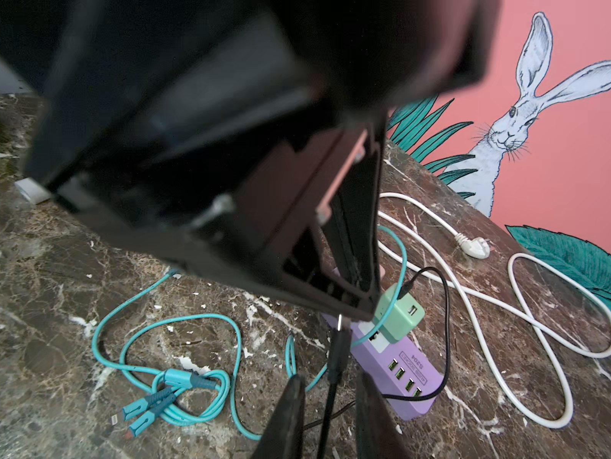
Q1. If someone crossed the purple power strip at (401,356) over to the gripper's opposite side, would it move right or left as seen by the camera? Answer in JSON.
A1. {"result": "left"}

Q2. One statement says the purple power strip at (401,356) is right of the image centre; another says it is left. Which should be rejected, the second or the first? Answer in JSON.
A2. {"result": "the second"}

Q3. To get the green adapter at (408,313) closer to the gripper, should someone slide it left or right in the camera image? Answer in JSON.
A3. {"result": "left"}

